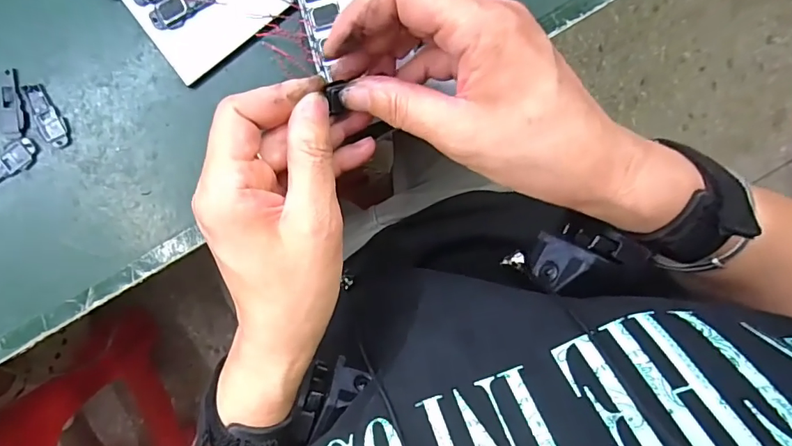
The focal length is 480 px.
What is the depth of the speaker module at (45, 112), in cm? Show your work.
Endpoints: (22, 85), (65, 147)
Physical span ≈ 4.5 cm
Span in the image = √((65 − 22)² + (147 − 85)²) = 75 px
Depth = focal length × physical span / span in the image = 480 × 4.5 / 75 = 28.8 cm
